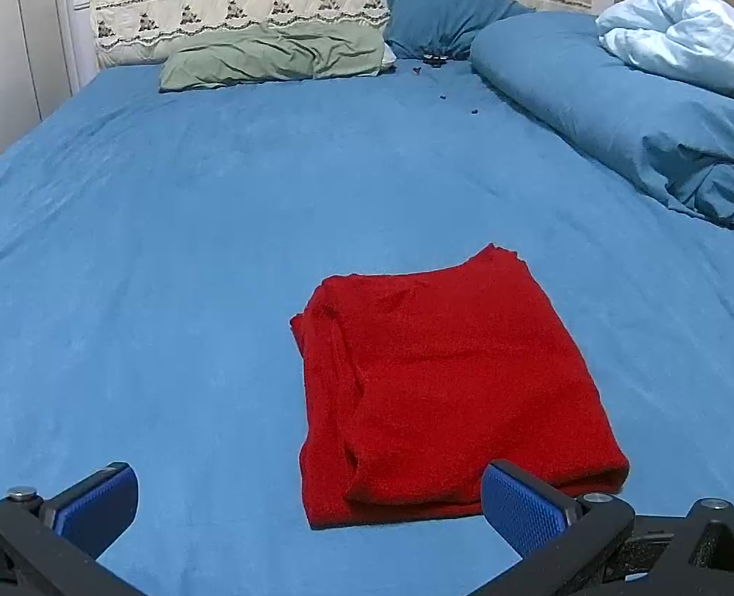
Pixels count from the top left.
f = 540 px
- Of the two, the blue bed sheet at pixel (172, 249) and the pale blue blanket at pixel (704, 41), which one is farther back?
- The pale blue blanket
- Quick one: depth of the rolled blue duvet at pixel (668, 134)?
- 68.9 cm
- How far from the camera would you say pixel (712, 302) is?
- 53.1 cm
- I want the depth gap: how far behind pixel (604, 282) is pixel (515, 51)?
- 56.9 cm
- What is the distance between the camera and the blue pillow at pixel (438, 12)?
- 150.9 cm
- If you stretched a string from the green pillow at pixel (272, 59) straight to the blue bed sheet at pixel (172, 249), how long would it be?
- 94.9 cm
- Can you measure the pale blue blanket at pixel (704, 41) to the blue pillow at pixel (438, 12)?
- 101.9 cm
